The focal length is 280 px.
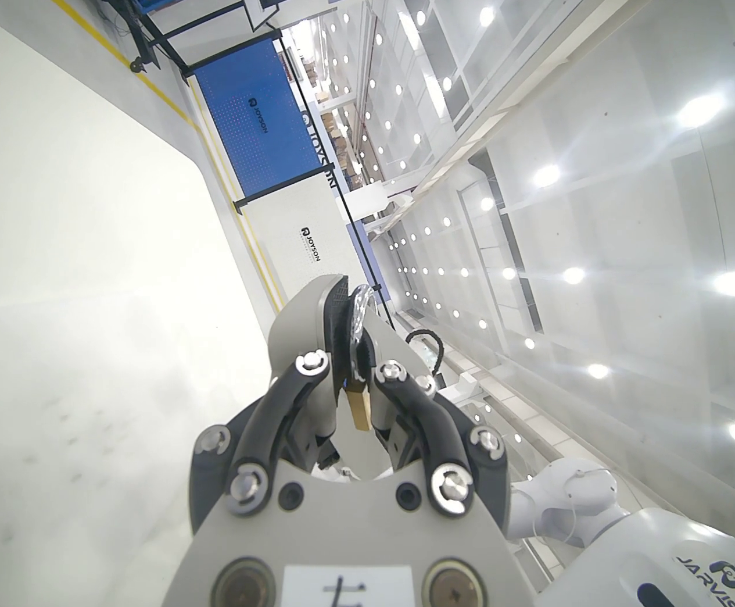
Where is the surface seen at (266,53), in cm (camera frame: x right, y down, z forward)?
(-98.2, -244.8, 255.6)

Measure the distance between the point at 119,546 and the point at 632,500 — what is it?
6.376 meters

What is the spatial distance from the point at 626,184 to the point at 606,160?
1.220 feet

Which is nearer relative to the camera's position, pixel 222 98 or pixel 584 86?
pixel 222 98

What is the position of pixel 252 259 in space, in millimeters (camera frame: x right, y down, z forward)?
(-1187, -453, 2809)

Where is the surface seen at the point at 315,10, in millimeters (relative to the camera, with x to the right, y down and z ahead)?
(-491, -2784, 2443)

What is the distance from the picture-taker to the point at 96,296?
23.0 cm

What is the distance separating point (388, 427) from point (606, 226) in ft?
15.406

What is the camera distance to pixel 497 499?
64mm

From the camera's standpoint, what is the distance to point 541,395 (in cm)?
549.6

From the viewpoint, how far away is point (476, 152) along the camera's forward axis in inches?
197.20

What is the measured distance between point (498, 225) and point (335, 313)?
5728mm

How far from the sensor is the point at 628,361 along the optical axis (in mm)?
3811

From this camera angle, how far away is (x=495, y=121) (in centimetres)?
421.0

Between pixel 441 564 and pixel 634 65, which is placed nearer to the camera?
pixel 441 564

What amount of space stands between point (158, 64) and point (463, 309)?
6759 mm

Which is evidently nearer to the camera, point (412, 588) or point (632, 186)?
point (412, 588)

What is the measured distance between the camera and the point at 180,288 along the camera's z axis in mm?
364

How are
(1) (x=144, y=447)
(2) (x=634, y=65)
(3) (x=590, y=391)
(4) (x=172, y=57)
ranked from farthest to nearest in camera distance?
(3) (x=590, y=391) > (2) (x=634, y=65) > (4) (x=172, y=57) > (1) (x=144, y=447)

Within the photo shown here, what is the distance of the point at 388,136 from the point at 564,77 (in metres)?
4.010

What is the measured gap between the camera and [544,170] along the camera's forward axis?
3.960 m

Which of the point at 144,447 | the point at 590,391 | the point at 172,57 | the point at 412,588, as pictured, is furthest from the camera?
the point at 590,391

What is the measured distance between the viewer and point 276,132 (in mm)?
2686
